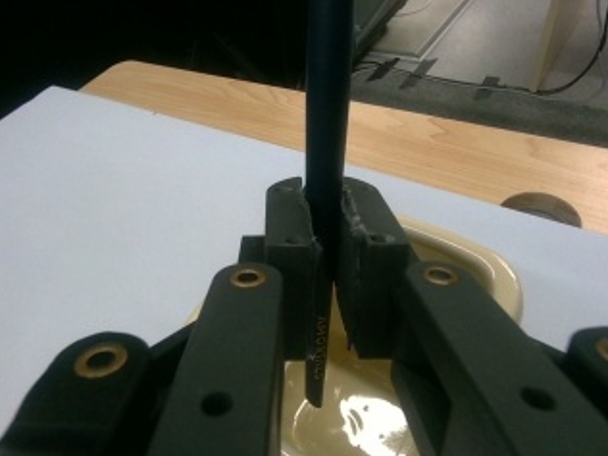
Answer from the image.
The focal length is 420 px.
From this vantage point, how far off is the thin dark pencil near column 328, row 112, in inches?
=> 3.5 in
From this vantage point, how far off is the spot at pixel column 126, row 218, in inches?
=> 12.9 in
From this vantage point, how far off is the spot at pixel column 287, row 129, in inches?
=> 15.7 in
